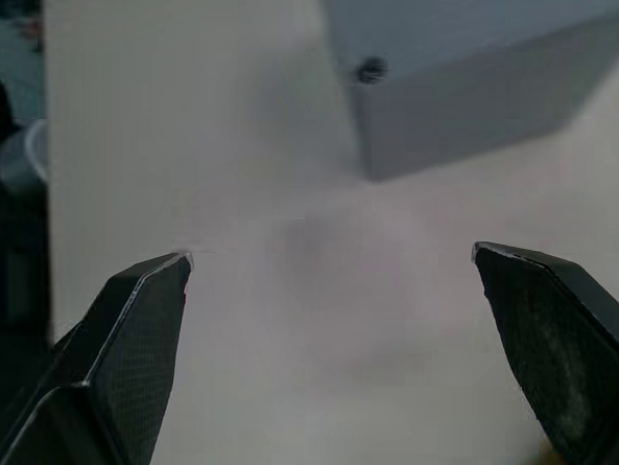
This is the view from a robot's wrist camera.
Which is at a greater distance from the camera, point (503, 319) or point (558, 49)? Answer: Point (558, 49).
Estimate how far point (561, 364) lies from point (123, 436) in the physical scene. In cm, please. Answer: Estimated: 7.4 cm.
How far does the camera sit from point (525, 25)? In cm, please. Answer: About 10.4 cm.
Point (402, 1) to point (364, 57), how far? In cm, please. Answer: roughly 2.1 cm
Please determine how far apart point (558, 49) and point (503, 319) are. In cm, please. Answer: Roughly 7.6 cm.
From the camera's point of view, which is nearer: point (402, 1) or point (123, 436)? Answer: Point (123, 436) is the nearer one.
Estimate the distance between the camera and point (561, 364). In cm, please. Answer: It's 7.0 cm away.
